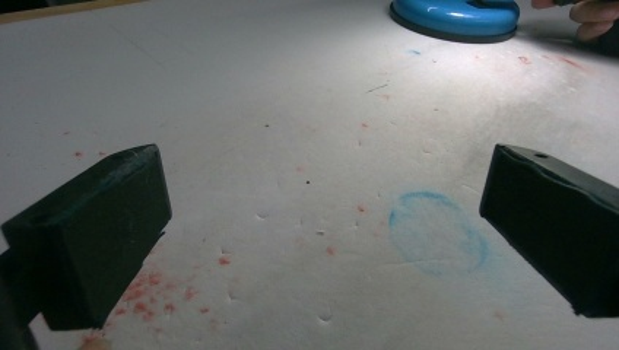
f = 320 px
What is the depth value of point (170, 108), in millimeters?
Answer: 212 mm
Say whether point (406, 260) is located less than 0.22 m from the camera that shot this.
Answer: yes
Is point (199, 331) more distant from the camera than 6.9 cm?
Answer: yes
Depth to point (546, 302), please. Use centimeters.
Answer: 13.1 cm
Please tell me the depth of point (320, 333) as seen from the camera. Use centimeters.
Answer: 11.7 cm
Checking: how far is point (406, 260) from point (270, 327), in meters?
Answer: 0.065 m
